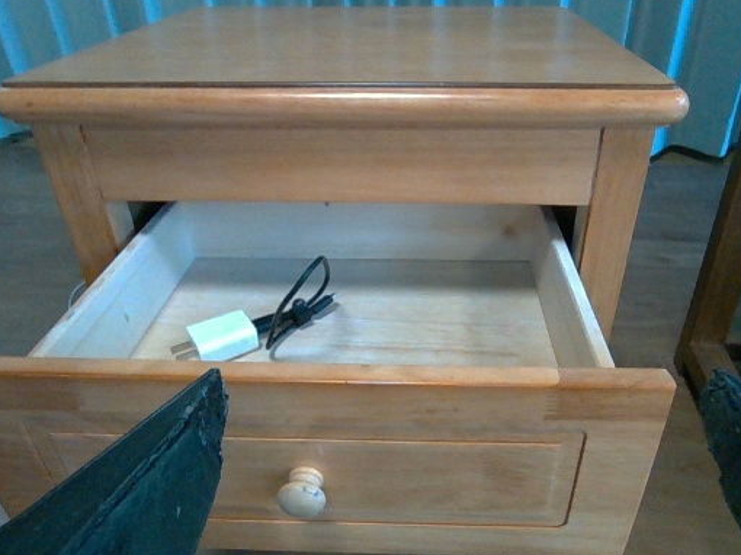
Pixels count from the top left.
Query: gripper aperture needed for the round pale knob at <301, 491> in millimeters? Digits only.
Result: 24
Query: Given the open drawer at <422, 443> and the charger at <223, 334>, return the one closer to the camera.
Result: open drawer
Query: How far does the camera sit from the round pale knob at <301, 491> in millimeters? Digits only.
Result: 298
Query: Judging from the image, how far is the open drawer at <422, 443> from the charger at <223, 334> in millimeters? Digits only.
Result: 210
